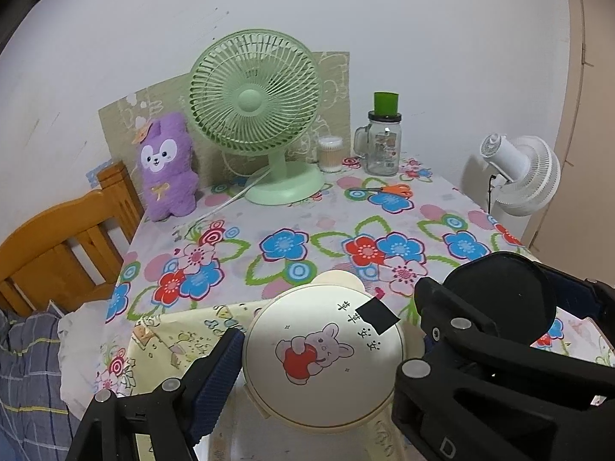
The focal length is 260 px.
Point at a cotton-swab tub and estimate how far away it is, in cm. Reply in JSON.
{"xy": [331, 154], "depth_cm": 55.9}
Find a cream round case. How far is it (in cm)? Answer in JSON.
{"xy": [325, 360], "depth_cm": 10.8}
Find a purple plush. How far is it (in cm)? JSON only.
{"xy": [166, 163], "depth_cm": 42.3}
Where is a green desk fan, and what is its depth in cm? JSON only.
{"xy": [252, 95], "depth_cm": 30.5}
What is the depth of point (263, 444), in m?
0.190
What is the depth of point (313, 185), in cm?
51.5
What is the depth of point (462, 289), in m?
0.116
